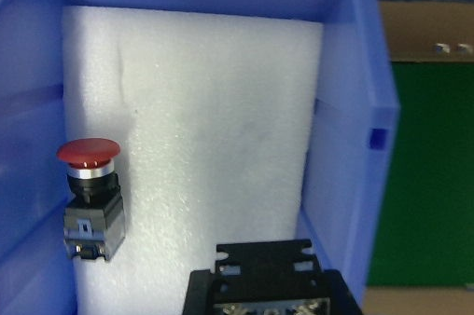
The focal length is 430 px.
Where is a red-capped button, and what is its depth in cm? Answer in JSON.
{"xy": [85, 153], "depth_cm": 26.5}
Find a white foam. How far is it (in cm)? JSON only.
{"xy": [203, 97], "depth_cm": 28.3}
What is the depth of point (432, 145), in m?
0.27
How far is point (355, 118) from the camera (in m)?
0.21
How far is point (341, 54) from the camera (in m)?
0.24
